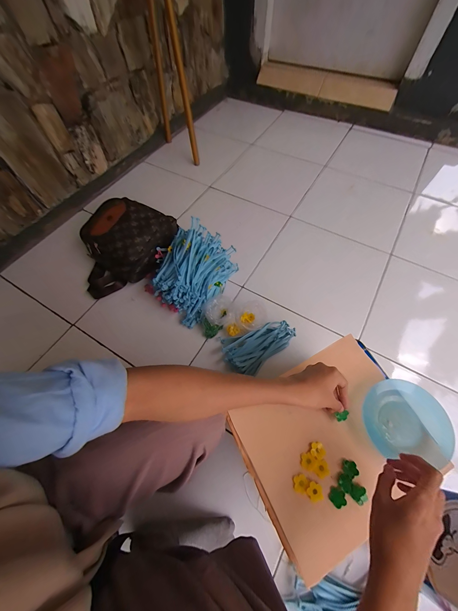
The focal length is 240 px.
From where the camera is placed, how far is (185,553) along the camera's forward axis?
0.341 meters

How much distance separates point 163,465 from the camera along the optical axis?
302 millimetres

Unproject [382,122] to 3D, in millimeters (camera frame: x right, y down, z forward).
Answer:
(766, -912, 1187)

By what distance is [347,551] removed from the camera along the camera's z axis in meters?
0.316

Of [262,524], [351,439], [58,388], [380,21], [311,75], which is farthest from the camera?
[311,75]

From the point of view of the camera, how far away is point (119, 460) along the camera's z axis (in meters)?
0.305

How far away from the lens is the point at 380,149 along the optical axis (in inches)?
45.65

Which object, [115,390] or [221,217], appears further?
[221,217]

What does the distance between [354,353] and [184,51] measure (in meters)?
1.401

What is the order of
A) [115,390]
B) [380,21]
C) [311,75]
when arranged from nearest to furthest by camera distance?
1. [115,390]
2. [380,21]
3. [311,75]

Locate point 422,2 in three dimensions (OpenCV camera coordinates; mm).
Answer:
(751, -1173, 924)

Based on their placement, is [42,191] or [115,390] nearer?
[115,390]

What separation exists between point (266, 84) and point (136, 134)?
0.828 m

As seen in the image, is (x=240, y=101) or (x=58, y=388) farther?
(x=240, y=101)

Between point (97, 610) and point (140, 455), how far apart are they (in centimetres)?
18.3

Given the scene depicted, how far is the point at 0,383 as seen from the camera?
0.185 meters

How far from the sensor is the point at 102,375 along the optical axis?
23.6 centimetres

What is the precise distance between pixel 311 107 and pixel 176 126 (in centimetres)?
70.7

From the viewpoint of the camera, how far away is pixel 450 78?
1.006 metres

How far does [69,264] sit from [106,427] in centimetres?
88.8

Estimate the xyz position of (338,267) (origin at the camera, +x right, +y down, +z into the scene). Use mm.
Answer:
(440, -151, 958)

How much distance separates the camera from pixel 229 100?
1.341m

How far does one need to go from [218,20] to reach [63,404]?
1712 millimetres
